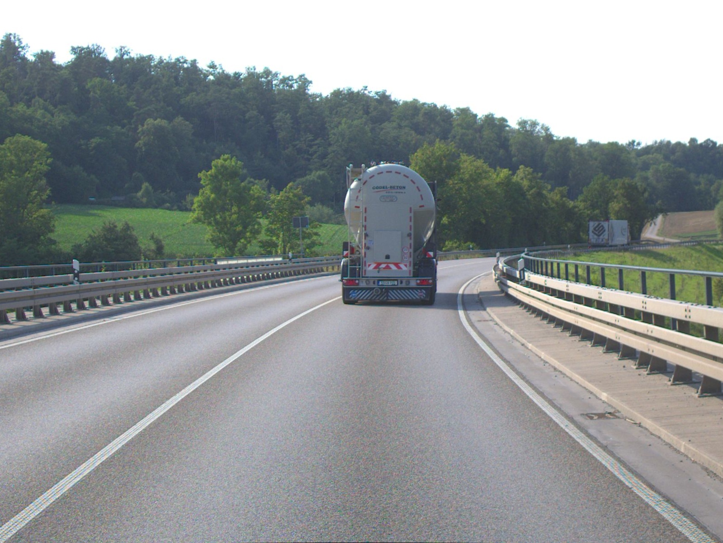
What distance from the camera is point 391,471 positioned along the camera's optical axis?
9.56 meters

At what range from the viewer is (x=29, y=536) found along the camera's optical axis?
7.45 m

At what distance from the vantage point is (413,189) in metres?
41.0

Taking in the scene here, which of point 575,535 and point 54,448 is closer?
point 575,535

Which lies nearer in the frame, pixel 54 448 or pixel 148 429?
pixel 54 448

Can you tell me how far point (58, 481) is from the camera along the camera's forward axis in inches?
359

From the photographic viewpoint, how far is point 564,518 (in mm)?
8008

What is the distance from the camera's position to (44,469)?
966 centimetres

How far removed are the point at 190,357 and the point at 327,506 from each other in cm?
1065

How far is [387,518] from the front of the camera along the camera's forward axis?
7942 millimetres

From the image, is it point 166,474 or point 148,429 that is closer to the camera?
point 166,474

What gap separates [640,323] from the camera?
17.3 metres

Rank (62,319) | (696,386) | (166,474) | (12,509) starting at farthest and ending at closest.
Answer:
(62,319), (696,386), (166,474), (12,509)

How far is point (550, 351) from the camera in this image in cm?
2000

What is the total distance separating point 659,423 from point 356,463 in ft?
10.8

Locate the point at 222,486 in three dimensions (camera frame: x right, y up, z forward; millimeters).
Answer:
(-818, -1251, 9108)

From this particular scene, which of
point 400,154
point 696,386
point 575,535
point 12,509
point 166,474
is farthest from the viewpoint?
point 400,154

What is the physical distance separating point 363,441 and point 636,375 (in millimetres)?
5008

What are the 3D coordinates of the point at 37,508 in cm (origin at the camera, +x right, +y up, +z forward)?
(-170, -124, 814)

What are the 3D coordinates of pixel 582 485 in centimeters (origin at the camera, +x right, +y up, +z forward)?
(130, -125, 913)

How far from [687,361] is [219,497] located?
8.30 m

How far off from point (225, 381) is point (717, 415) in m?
5.52

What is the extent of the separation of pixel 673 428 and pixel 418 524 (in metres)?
4.53
